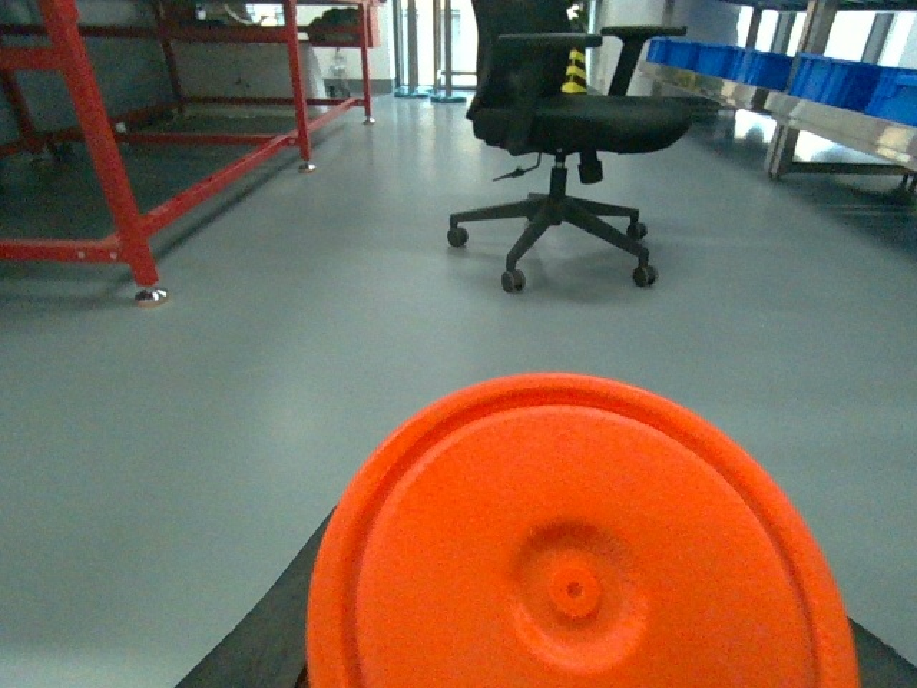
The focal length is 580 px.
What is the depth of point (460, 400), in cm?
7.1
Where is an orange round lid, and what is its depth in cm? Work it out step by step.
Location: (581, 552)
Endpoints: (327, 531), (808, 531)
Size in pixels = 808 - 327 = 481 px
Physical size: about 5.7 cm
Depth = focal length * physical size / size in pixels = 580 * 5.7 / 481 = 6.9 cm
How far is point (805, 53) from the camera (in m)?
2.239
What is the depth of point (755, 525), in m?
0.065
